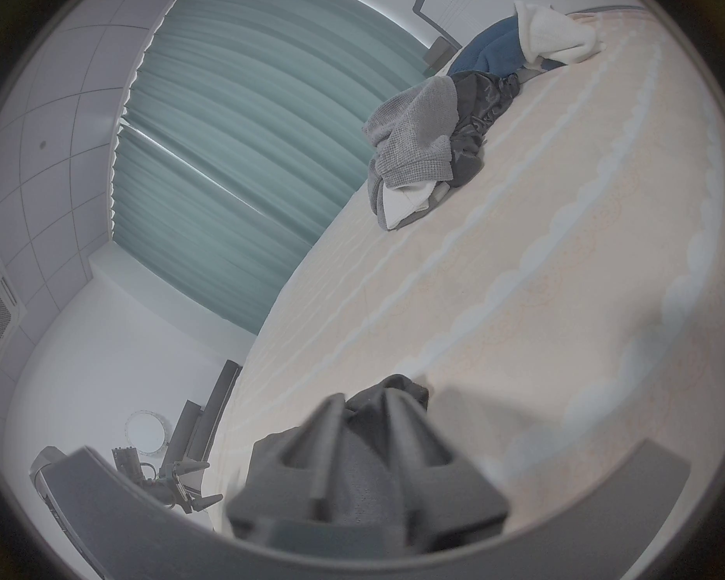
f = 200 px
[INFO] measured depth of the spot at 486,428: 3 inches
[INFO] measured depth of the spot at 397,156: 8 inches
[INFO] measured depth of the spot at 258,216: 60 inches
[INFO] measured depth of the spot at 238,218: 60 inches
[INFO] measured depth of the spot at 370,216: 18 inches
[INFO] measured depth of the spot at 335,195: 56 inches
